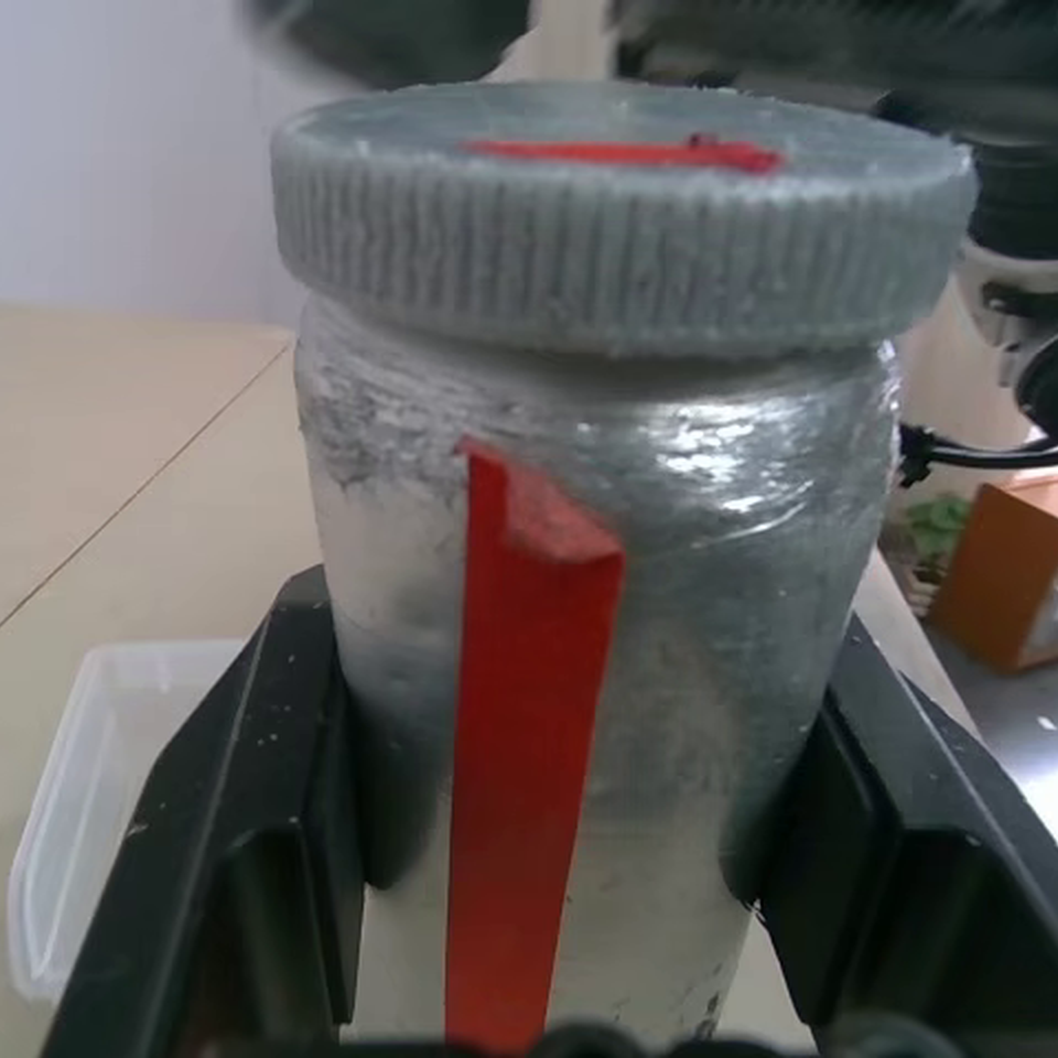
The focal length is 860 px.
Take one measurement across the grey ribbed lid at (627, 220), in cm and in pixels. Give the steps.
Real size ≈ 4.6 cm
Opposite edges: (276, 220), (966, 220)
Apparent size = 966 - 276 = 690 px
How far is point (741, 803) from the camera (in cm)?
6.5
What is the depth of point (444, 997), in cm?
7.7
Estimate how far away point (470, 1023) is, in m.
0.075
